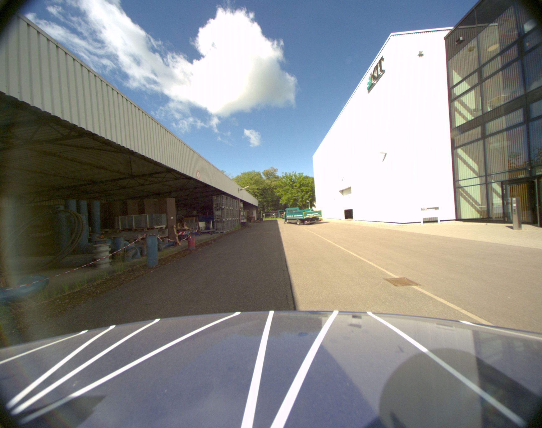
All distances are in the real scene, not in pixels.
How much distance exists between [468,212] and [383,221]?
5.57 metres

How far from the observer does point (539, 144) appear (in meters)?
9.55

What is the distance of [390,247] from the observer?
26.6 ft

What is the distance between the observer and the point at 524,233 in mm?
8543

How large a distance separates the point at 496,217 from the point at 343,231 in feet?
36.7

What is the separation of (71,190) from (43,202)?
178 cm

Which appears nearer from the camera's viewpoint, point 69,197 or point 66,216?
point 66,216

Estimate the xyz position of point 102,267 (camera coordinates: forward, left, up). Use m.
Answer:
(6.09, 5.41, -1.65)

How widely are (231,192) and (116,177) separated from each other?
9.66 meters

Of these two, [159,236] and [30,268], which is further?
[159,236]

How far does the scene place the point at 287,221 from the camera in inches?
1239

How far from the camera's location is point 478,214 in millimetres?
14256

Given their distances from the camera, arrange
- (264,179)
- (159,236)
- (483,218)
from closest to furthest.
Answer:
1. (159,236)
2. (483,218)
3. (264,179)

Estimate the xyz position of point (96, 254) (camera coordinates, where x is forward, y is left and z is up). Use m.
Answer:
(6.83, 6.32, -1.38)

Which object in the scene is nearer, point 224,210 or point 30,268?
point 30,268

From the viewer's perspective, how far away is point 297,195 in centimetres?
6023

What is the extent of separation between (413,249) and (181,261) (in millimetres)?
9136

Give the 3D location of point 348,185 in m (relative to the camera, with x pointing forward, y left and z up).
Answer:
(24.59, -9.92, 3.96)

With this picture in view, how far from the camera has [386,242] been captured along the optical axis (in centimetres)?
925

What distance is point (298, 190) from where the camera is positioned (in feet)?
196

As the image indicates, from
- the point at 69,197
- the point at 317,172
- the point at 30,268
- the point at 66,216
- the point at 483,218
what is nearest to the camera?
the point at 30,268

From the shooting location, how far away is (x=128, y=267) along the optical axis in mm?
6657

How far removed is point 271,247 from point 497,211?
54.0 ft
